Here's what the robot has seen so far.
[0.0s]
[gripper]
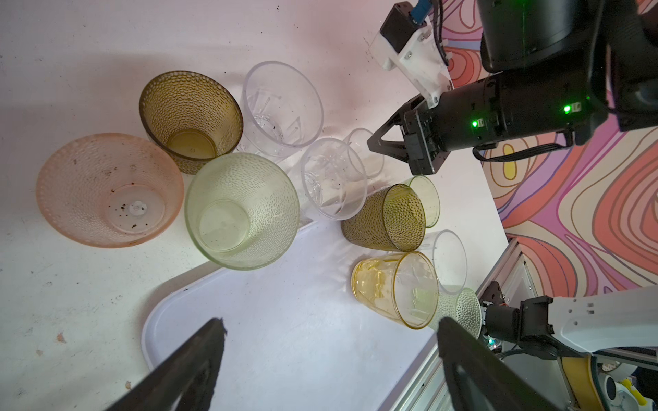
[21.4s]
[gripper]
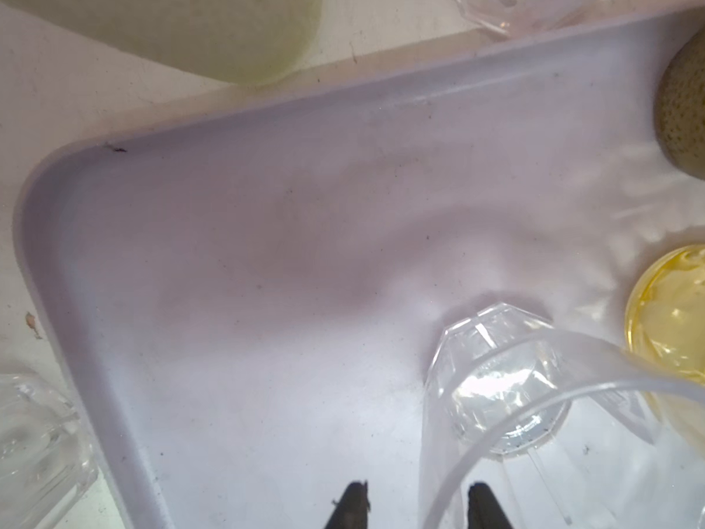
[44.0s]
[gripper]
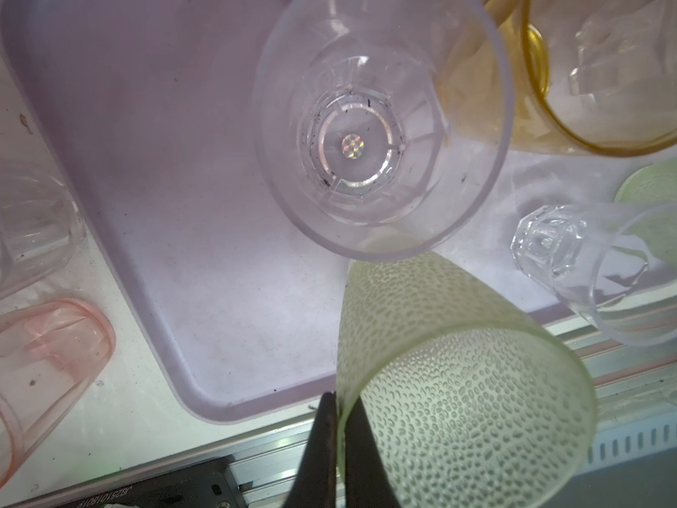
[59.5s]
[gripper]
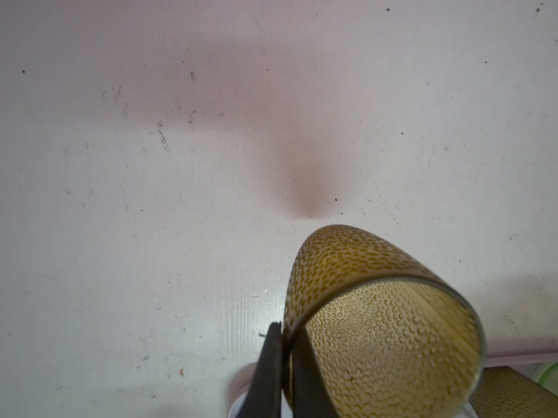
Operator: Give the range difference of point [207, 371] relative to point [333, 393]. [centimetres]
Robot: Point [207, 371] is 11.8 cm farther back.
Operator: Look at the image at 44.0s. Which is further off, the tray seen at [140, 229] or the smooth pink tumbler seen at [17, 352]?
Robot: The tray.
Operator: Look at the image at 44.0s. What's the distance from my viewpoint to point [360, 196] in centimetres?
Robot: Point [360, 196] sits about 18.2 cm away.
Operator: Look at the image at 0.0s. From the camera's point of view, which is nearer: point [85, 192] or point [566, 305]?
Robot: point [85, 192]
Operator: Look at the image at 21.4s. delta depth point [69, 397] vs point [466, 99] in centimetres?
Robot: Point [69, 397] is 3.7 cm farther back.
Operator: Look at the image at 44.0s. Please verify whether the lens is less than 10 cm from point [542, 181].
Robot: no
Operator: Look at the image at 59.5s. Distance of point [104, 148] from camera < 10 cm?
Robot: no
